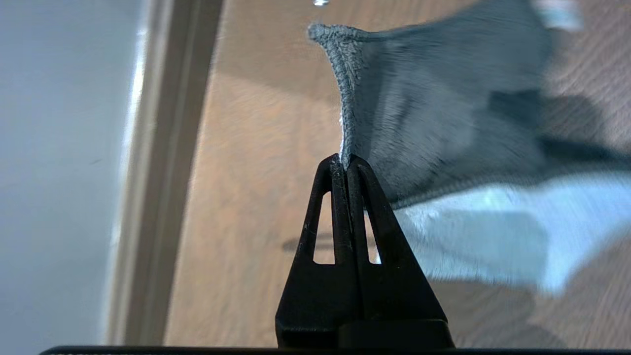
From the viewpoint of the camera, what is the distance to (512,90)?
20.1 centimetres

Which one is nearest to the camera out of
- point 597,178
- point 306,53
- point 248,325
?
point 597,178

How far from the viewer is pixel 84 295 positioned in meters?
0.345

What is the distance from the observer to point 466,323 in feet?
0.789

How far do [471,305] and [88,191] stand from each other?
35.3 centimetres

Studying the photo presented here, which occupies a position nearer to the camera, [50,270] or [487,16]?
[487,16]

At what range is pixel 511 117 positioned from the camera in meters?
0.202

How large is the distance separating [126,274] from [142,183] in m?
0.111

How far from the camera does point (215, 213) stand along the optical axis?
14.38 inches

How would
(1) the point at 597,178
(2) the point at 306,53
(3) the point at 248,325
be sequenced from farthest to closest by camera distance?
(3) the point at 248,325 > (2) the point at 306,53 > (1) the point at 597,178

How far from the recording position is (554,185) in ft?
0.649

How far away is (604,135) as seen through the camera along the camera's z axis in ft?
0.624

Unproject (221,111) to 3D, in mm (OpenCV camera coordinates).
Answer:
(-100, -74, 337)

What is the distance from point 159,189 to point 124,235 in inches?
2.42

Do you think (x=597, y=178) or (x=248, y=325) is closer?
(x=597, y=178)

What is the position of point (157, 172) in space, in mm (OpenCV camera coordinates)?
(-175, -10, 353)

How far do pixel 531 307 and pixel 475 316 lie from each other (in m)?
0.037

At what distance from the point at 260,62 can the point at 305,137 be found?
0.085 meters

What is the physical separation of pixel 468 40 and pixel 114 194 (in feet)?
1.133

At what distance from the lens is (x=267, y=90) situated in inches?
11.97

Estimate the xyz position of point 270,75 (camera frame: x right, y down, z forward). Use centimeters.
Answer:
(-4.3, -9.9, 30.0)

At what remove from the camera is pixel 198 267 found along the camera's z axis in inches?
15.55
